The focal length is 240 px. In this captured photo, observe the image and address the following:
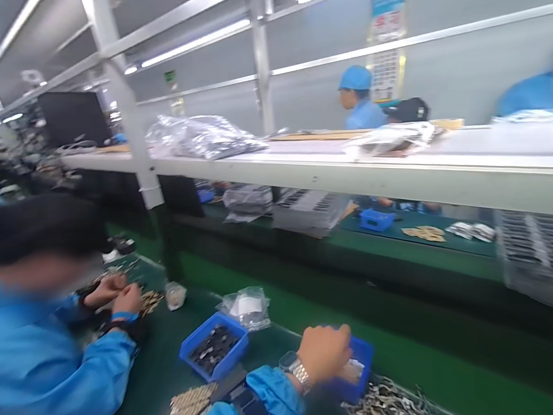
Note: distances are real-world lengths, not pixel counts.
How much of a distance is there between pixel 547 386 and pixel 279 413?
0.849 m

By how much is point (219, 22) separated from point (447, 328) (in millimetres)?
2058

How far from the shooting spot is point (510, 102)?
5.437 ft

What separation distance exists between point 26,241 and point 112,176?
4.136 ft

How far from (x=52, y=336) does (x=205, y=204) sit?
1.074 m

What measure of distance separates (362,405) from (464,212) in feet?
4.723

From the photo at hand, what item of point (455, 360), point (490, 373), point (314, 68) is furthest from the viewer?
point (314, 68)

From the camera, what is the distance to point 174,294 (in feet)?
2.632

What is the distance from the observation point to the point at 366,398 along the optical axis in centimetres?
49.4

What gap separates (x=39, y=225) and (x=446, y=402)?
4.394ft

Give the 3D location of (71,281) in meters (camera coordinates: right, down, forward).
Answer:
(-0.521, 0.188, 0.620)

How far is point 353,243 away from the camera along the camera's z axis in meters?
1.179

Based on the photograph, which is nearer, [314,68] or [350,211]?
[350,211]

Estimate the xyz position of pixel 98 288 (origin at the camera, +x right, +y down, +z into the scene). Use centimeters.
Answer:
(-57.0, 26.0, 78.0)

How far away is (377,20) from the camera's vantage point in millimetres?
1915

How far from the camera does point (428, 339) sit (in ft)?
3.143

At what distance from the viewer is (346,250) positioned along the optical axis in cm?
118.8

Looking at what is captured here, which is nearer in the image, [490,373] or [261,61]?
[490,373]

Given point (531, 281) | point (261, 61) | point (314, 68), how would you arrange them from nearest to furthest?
1. point (531, 281)
2. point (261, 61)
3. point (314, 68)

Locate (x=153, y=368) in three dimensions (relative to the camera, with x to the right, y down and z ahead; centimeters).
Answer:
(-35.4, 46.3, 70.3)

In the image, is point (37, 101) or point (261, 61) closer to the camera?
point (261, 61)

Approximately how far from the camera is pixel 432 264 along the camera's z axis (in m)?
1.002

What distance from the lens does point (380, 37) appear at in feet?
6.576
